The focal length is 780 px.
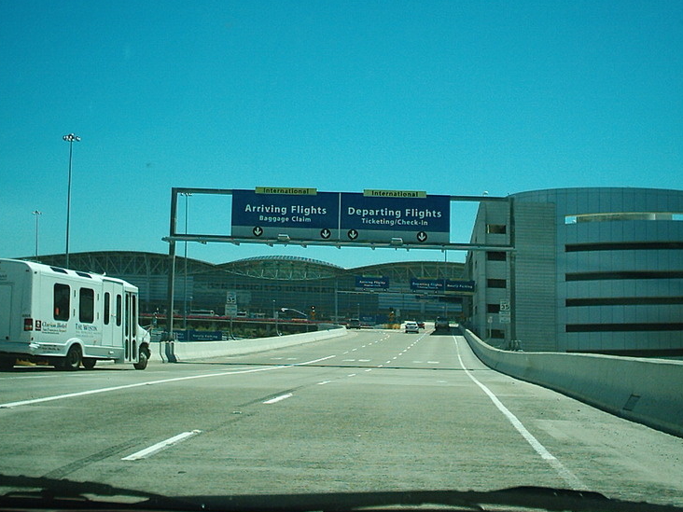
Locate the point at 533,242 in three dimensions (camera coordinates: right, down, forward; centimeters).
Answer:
(1726, -118, 7037)

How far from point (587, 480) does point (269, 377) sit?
55.3 feet

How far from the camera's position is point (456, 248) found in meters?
37.3

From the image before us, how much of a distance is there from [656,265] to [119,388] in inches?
2485

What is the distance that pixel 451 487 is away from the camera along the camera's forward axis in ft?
21.7

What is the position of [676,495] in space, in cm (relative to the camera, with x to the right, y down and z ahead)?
(285, 203, 666)

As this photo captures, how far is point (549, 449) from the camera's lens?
9.25m

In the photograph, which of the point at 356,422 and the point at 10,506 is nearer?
the point at 10,506

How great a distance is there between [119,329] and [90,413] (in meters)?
14.4

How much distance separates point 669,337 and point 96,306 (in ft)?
194

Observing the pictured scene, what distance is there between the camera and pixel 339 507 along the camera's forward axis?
5.39m

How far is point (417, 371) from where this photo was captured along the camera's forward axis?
1259 inches

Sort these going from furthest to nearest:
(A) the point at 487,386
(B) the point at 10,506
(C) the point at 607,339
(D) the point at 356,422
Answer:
(C) the point at 607,339 > (A) the point at 487,386 > (D) the point at 356,422 > (B) the point at 10,506

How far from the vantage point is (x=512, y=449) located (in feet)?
30.2

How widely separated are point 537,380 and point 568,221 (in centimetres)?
5238

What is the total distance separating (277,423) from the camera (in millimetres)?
10916

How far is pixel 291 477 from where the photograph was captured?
6.96 m

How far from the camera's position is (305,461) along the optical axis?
26.0 feet

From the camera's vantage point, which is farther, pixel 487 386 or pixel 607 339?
pixel 607 339

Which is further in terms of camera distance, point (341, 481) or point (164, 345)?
point (164, 345)

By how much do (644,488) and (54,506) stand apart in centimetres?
492

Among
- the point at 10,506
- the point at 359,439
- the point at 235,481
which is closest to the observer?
the point at 10,506

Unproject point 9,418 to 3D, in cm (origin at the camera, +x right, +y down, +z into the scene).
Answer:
(-443, 217, 1049)
